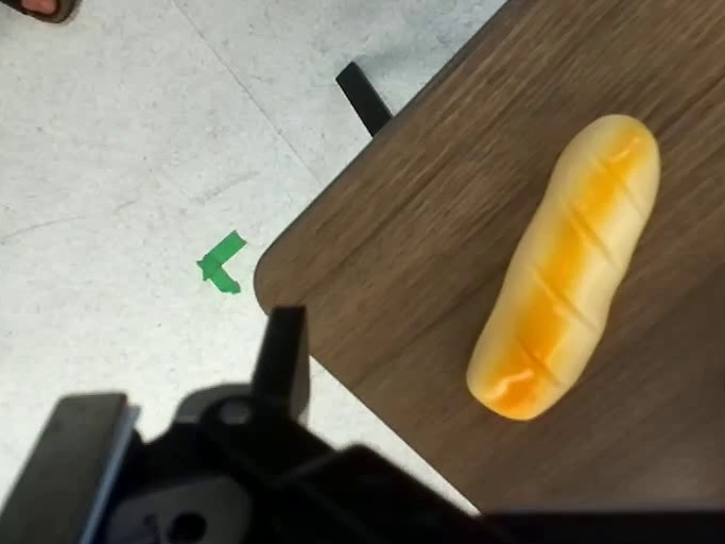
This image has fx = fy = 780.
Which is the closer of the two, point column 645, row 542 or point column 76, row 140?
Point column 645, row 542, I think.
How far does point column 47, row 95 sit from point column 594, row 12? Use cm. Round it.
It comes to 86 centimeters.
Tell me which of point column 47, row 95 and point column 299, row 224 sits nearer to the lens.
Point column 299, row 224, I think.
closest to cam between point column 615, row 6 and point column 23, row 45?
Point column 615, row 6 is in front.
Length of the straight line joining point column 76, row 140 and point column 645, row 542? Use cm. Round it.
97 centimeters
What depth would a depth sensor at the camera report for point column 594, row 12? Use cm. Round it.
Approximately 23 centimeters.
